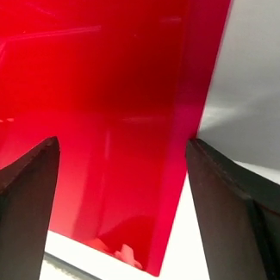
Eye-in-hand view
1. Please say distance from gripper finger tip until the red folder near 64,40. I need it in cm. No need to be exact.
5 cm.
